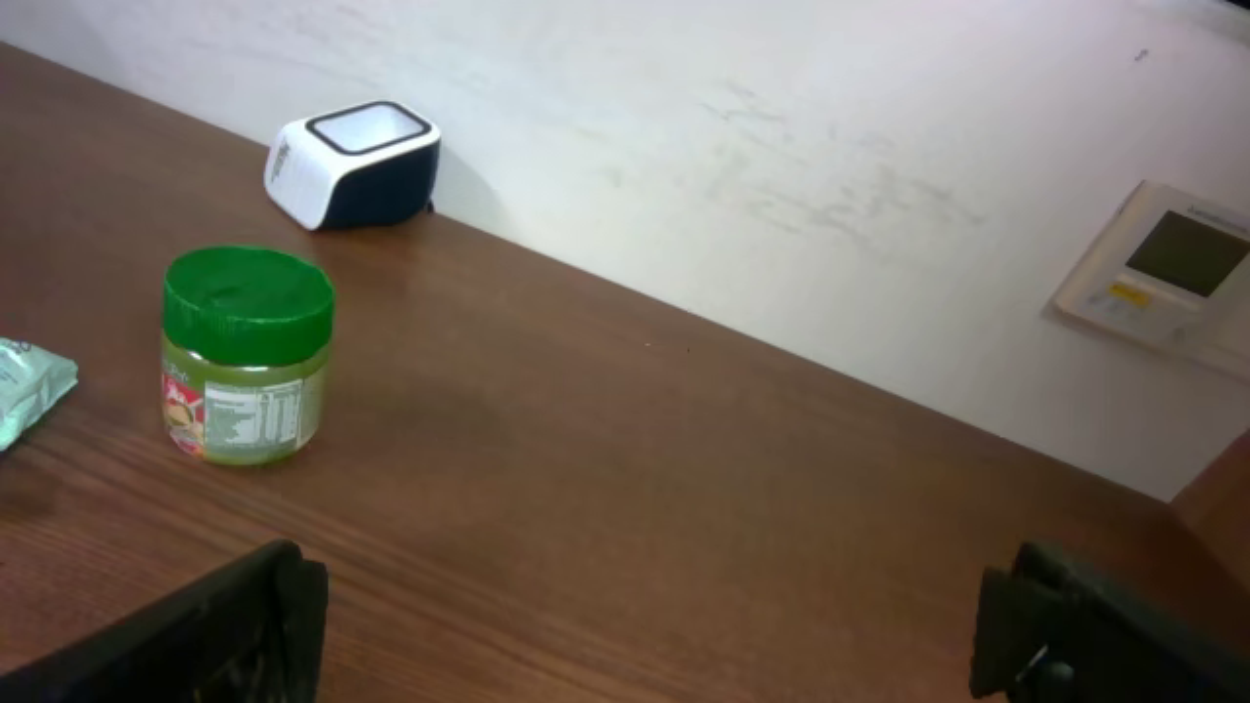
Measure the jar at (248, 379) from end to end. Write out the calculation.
True size ~ 10.0 cm
Opposite edges: (248, 247), (248, 463)
Apparent size = 463 - 247 = 216 px
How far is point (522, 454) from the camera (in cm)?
37.3
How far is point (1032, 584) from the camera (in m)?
0.08
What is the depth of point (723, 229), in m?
0.60
